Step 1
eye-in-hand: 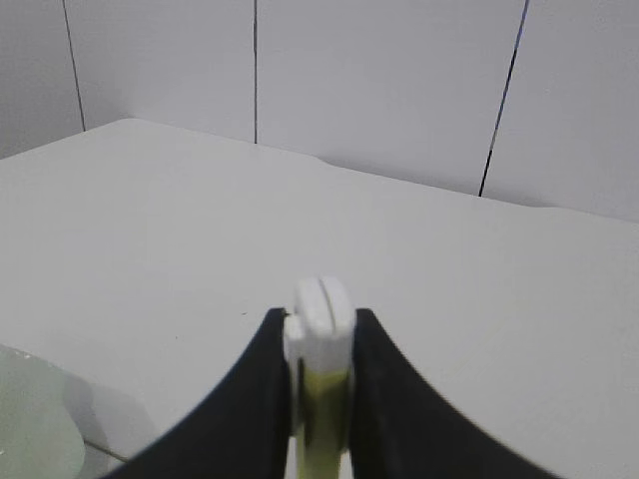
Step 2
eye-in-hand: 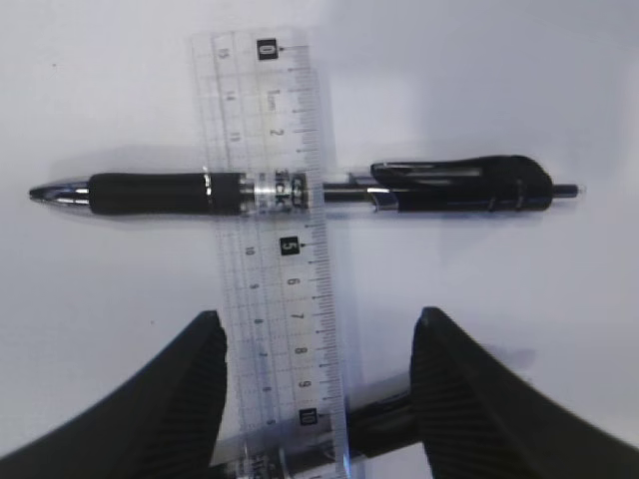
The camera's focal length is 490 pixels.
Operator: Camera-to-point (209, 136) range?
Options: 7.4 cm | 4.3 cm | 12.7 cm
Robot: 12.7 cm
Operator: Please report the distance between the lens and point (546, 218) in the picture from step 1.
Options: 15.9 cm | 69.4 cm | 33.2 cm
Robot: 69.4 cm
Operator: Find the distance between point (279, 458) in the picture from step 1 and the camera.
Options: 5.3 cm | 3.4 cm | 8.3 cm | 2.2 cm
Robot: 8.3 cm
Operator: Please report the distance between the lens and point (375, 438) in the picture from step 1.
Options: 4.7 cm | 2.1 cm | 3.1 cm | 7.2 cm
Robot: 7.2 cm
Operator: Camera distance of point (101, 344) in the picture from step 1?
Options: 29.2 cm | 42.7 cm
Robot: 42.7 cm
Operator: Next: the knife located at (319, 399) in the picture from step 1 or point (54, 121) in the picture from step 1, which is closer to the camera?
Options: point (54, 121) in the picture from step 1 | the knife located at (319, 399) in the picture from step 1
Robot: the knife located at (319, 399) in the picture from step 1
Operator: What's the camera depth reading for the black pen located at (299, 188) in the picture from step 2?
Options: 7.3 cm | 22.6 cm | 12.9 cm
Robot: 12.9 cm
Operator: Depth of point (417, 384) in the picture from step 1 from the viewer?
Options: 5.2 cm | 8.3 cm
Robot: 8.3 cm
